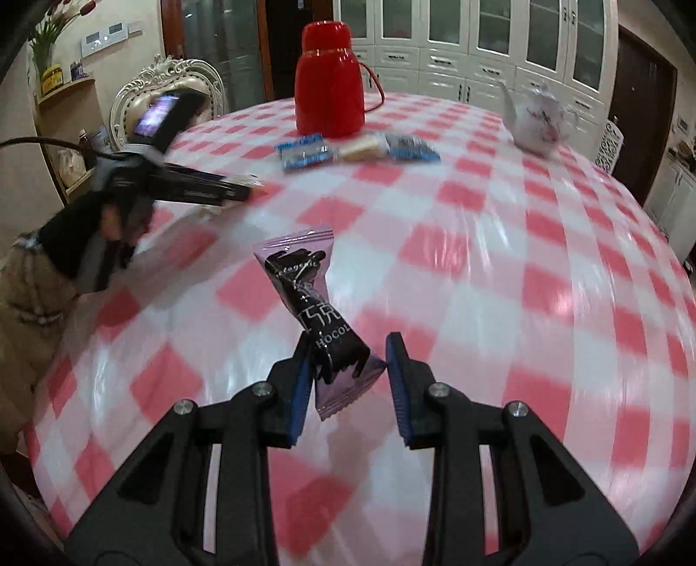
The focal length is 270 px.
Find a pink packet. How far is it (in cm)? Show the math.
Pixel: (296, 260)
Opposite edges: (290, 234), (356, 399)
Size in pixels = sqrt((356 - 290)^2 + (399 - 234)^2) = 178 px
Physical size: about 8.0 cm
Distance from the camera = focal length * physical size / size in pixels = 270 * 8.0 / 178 = 12.1 cm
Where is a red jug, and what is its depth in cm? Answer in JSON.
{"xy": [329, 99], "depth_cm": 39.8}
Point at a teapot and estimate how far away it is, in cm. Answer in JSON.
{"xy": [537, 122], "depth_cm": 37.5}
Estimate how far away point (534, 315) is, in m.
0.173
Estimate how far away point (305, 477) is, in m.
0.109
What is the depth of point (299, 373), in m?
0.089
